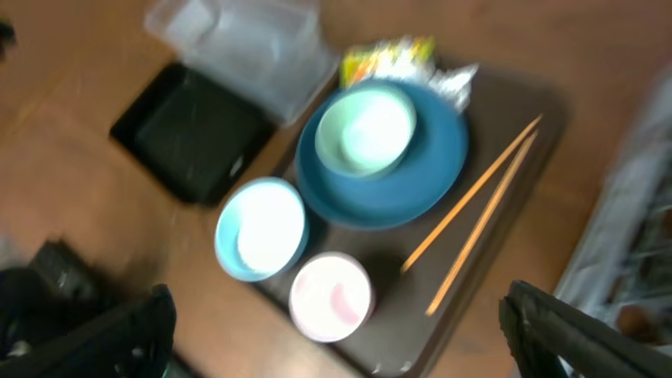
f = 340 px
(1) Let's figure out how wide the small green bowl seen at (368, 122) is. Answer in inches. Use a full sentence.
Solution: From the image, the width of the small green bowl seen at (368, 122) is estimated at 4 inches.
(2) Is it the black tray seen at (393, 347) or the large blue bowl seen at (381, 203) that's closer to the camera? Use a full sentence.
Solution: Comparing the black tray seen at (393, 347) and the large blue bowl seen at (381, 203), the smaller distance from the camera belongs to the black tray.
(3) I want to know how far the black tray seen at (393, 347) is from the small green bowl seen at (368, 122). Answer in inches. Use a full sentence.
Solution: The straight-line distance between the black tray seen at (393, 347) and the small green bowl seen at (368, 122) is 11 inches.
